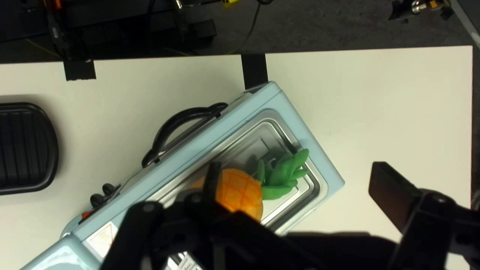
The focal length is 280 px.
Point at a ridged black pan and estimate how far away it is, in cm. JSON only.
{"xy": [28, 149], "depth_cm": 47.6}
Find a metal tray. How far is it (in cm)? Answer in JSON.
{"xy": [251, 144], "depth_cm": 35.7}
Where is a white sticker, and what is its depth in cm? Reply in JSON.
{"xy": [101, 239], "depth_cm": 33.1}
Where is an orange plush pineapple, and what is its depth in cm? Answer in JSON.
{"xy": [242, 191], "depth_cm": 29.4}
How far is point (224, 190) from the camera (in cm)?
29.1
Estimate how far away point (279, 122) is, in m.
0.356
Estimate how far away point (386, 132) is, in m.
0.616
